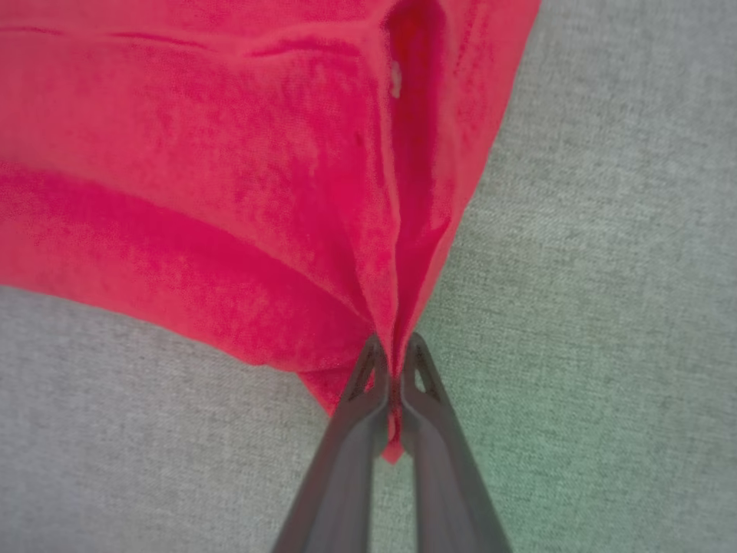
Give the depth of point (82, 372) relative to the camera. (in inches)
4.7 inches.
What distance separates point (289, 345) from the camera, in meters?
0.104 meters.
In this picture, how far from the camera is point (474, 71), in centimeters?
9.1 centimeters.
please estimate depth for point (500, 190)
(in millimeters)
107 millimeters.
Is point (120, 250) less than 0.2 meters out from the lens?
Yes.
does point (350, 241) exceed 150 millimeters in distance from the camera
No.
